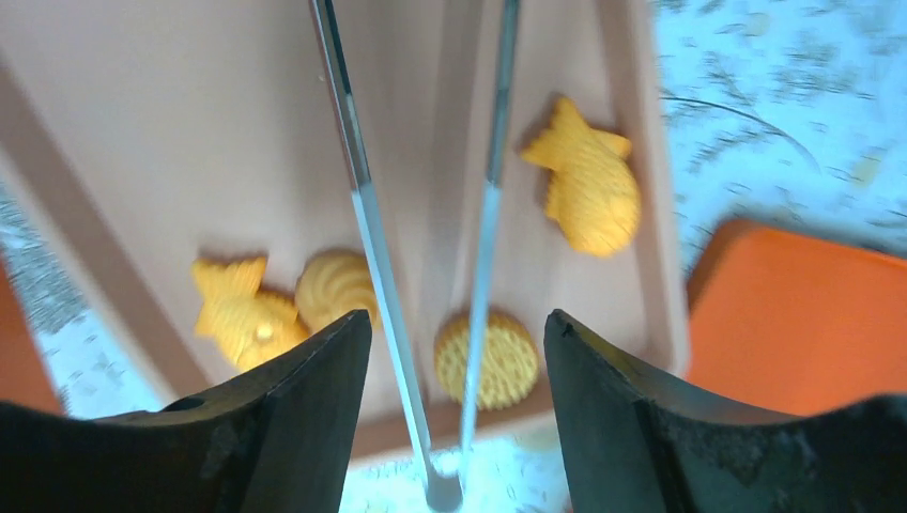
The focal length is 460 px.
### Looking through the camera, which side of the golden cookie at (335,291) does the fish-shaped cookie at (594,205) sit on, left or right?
right

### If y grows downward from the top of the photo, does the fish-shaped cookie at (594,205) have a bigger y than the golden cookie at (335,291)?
no

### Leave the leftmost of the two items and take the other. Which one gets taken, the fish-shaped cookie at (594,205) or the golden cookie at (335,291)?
the fish-shaped cookie

